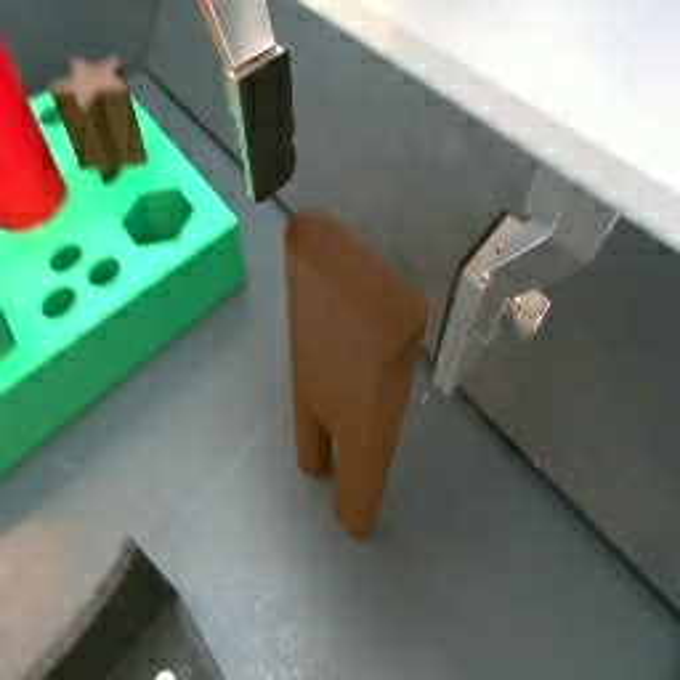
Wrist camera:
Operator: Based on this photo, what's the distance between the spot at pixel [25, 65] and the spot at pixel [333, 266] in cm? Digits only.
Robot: 45.8
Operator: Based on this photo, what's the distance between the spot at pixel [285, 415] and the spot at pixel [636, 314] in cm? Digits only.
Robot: 22.7
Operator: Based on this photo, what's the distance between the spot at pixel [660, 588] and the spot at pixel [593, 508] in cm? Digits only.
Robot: 4.4
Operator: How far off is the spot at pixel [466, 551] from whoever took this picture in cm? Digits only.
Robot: 25.8
